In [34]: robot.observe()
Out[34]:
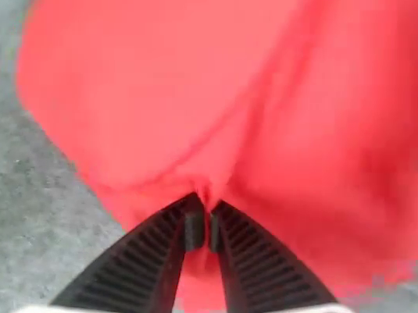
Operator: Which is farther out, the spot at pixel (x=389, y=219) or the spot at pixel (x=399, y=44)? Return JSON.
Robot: {"answer": "spot at pixel (x=389, y=219)"}
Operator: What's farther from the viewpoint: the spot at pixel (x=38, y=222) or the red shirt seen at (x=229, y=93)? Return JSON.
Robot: {"answer": "spot at pixel (x=38, y=222)"}
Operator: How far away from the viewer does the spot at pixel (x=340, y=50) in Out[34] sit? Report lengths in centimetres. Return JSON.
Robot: {"answer_cm": 13.3}
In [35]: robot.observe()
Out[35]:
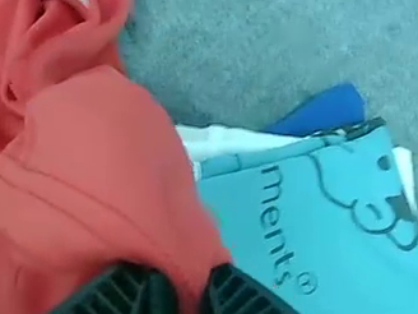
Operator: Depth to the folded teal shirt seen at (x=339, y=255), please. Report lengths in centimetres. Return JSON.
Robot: {"answer_cm": 31.7}
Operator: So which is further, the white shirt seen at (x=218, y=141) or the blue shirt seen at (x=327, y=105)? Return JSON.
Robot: {"answer": "blue shirt"}
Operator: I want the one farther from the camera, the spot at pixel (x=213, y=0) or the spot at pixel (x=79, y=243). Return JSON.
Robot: {"answer": "spot at pixel (x=213, y=0)"}
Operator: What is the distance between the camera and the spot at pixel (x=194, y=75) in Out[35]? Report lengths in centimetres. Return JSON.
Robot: {"answer_cm": 34.9}
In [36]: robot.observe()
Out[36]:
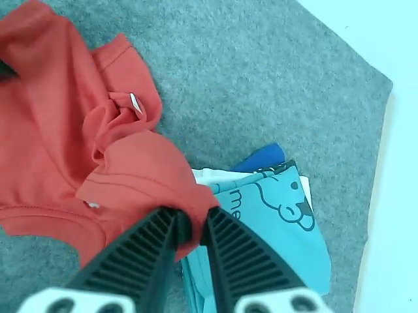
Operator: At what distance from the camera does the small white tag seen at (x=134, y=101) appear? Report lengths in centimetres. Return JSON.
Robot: {"answer_cm": 28.6}
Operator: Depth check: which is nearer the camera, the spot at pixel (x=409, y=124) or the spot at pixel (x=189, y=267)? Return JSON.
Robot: {"answer": "spot at pixel (x=189, y=267)"}
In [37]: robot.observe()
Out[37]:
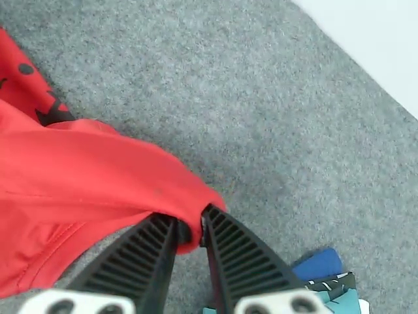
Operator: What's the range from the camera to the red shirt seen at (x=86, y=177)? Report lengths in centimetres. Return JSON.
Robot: {"answer_cm": 13.2}
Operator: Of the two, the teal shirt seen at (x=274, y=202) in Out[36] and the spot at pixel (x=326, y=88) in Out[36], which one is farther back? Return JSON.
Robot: {"answer": "spot at pixel (x=326, y=88) in Out[36]"}
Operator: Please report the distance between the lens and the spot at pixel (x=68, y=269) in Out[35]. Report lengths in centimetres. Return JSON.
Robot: {"answer_cm": 13.7}
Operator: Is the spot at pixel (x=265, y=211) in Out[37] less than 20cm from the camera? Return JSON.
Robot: {"answer": false}
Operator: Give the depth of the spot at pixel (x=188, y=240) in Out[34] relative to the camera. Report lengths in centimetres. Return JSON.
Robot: {"answer_cm": 12.3}
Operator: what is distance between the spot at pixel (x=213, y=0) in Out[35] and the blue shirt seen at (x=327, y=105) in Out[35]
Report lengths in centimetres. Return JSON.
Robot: {"answer_cm": 10.0}
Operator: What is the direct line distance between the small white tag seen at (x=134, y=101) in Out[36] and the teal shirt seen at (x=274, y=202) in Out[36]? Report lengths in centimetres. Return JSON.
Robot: {"answer_cm": 18.1}
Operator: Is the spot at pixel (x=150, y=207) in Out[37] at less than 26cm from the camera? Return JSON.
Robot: {"answer": true}
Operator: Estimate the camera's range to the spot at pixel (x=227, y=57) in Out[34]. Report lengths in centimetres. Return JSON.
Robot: {"answer_cm": 13.2}
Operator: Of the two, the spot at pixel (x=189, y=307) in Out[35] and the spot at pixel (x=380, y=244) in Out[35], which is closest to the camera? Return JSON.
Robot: {"answer": "spot at pixel (x=189, y=307) in Out[35]"}
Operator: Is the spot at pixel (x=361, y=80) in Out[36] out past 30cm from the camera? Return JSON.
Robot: {"answer": true}
